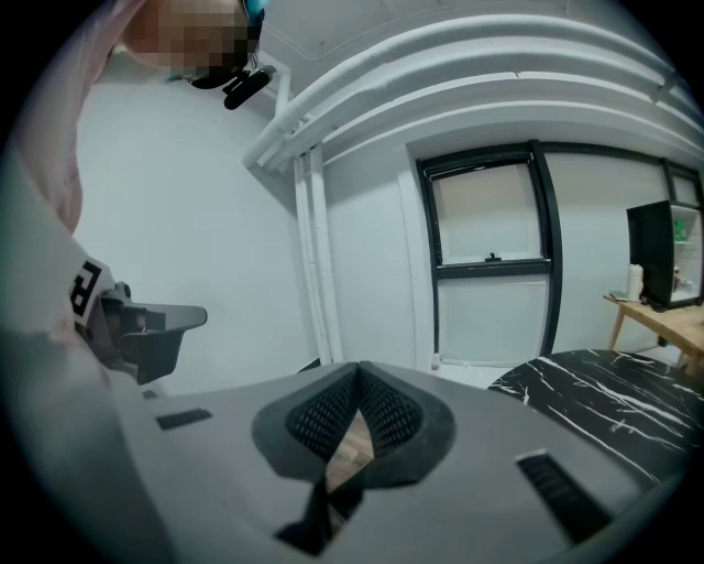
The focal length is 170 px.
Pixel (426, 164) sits 109.2 centimeters from the camera.
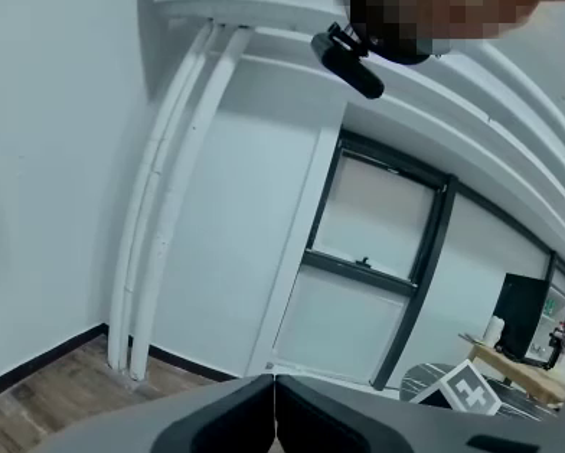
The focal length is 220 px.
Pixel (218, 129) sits 116.3 centimeters from the camera.
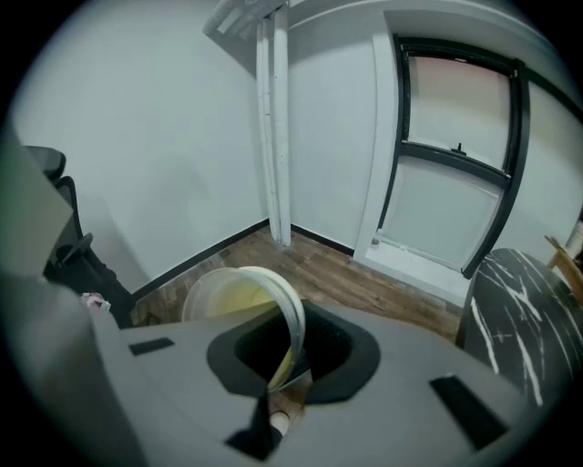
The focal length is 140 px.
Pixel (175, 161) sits 73.4 centimeters from the camera.
